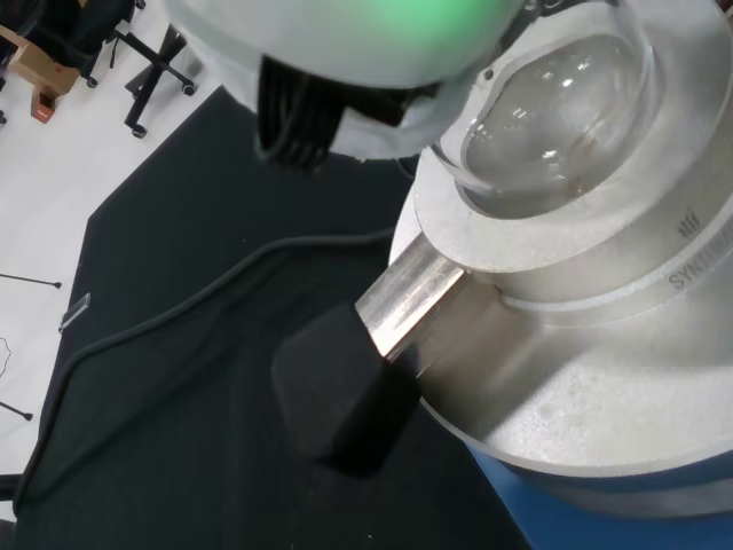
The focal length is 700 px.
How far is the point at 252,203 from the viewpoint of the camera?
512 mm

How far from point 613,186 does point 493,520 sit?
161mm

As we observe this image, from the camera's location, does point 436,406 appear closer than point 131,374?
Yes

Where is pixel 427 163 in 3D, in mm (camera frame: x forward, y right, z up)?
(185, 15, 30)

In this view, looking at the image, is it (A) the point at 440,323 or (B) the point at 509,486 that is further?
(B) the point at 509,486

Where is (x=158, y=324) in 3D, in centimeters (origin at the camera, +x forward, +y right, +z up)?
(51.3, -15.4, -3.6)

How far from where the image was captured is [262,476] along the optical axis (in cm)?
35.7

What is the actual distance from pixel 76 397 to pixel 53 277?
9.842ft

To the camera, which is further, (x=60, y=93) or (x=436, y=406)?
(x=60, y=93)

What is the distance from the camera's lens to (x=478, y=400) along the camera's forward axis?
0.560 feet

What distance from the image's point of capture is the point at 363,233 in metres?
0.404

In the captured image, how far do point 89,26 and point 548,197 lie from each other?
333.3 cm

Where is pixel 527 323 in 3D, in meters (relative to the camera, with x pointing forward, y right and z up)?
(0.170, 0.038, -0.012)

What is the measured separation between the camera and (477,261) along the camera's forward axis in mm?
155

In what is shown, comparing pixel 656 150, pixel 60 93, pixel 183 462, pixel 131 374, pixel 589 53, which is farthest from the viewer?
pixel 60 93

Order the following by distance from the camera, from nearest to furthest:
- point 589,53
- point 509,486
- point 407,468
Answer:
point 589,53, point 509,486, point 407,468

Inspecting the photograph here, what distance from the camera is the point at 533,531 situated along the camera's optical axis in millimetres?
186

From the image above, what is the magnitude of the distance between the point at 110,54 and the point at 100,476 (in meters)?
4.460

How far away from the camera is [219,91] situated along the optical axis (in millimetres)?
668

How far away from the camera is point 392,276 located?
180mm

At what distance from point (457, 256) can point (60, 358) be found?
0.554m

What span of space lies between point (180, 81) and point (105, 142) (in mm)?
672

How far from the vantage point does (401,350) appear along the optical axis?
6.69 inches
